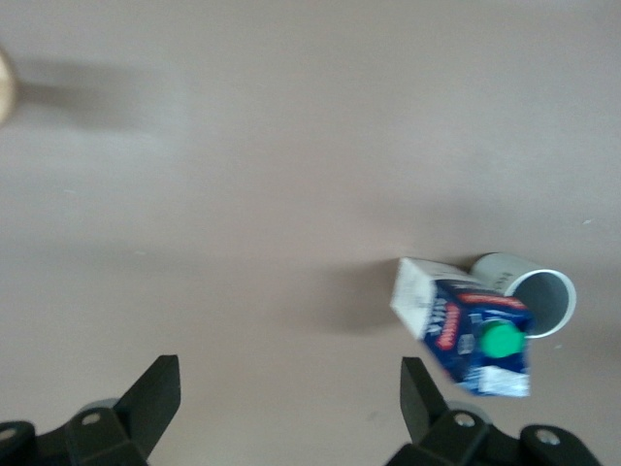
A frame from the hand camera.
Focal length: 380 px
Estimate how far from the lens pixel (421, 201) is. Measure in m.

0.493 m.

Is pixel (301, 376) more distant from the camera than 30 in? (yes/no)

No.

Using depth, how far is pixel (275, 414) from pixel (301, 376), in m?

0.071 m.

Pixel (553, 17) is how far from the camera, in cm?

45.6 cm.

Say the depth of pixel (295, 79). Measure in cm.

45.7 cm.

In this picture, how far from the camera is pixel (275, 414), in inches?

21.4 in.

